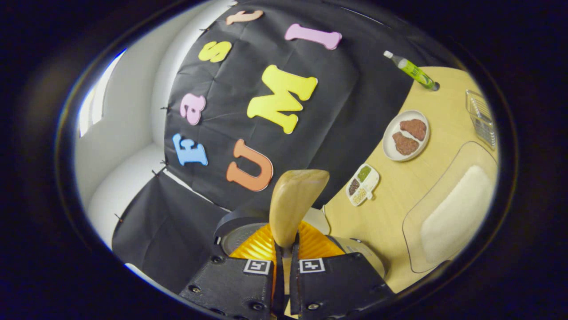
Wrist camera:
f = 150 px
What's the camera depth reading for the point at (310, 193)?
[A] 2.1 cm
[B] 8.4 cm
[C] 1.0 cm
[D] 4.2 cm

B

Compute the depth of the point at (194, 110) in camera coordinates.
[A] 49.6 cm
[B] 74.0 cm

B

Please tell me the depth of the point at (284, 190) as seen from the camera.
[A] 15.3 cm
[B] 8.1 cm

B

